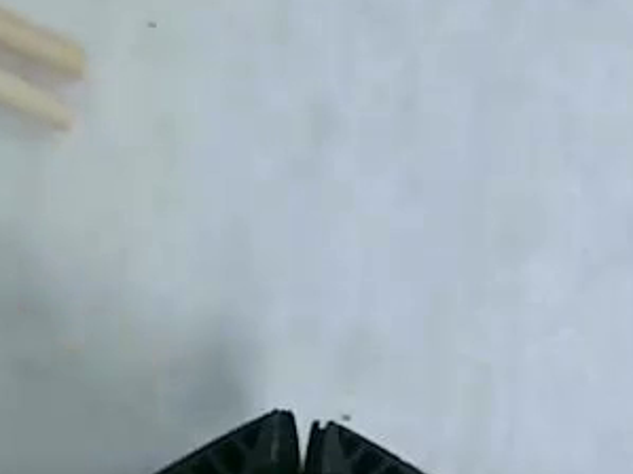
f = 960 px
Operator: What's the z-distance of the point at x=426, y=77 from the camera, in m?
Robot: 0.154
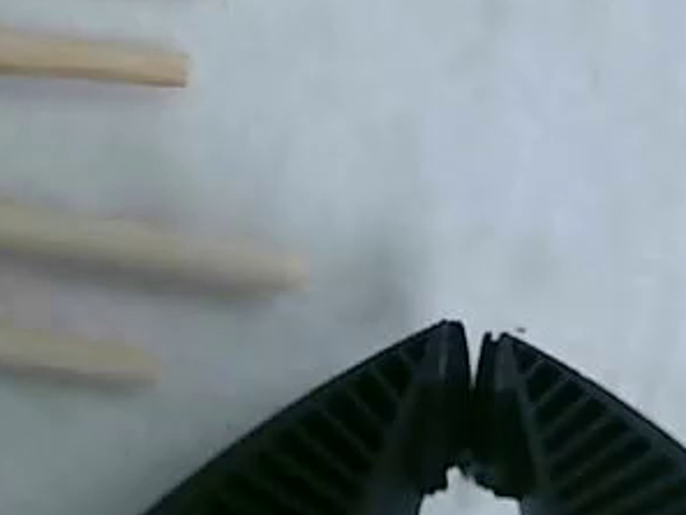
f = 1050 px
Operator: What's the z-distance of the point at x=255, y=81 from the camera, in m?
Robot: 0.144
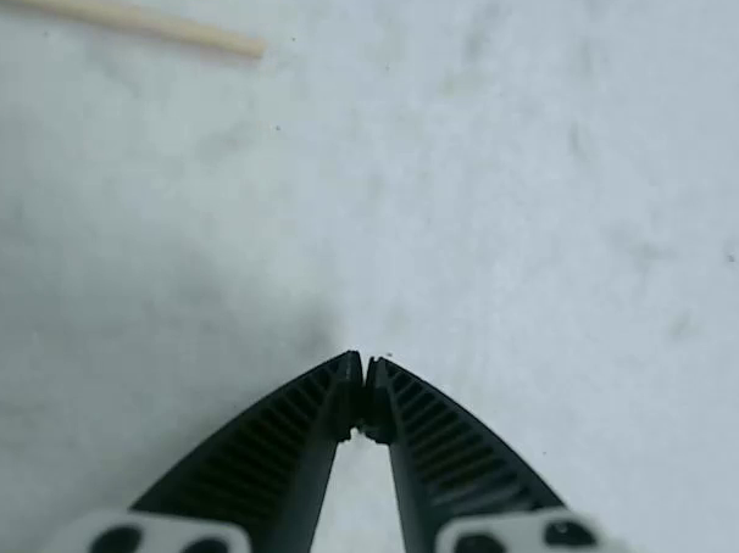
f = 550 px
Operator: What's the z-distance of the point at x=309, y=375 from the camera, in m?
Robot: 0.115
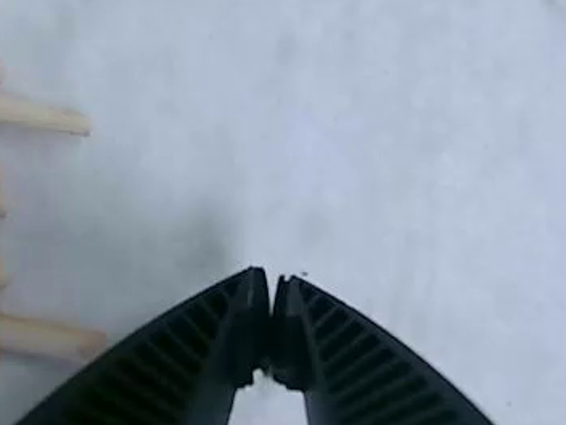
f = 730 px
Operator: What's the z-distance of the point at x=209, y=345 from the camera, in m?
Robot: 0.111
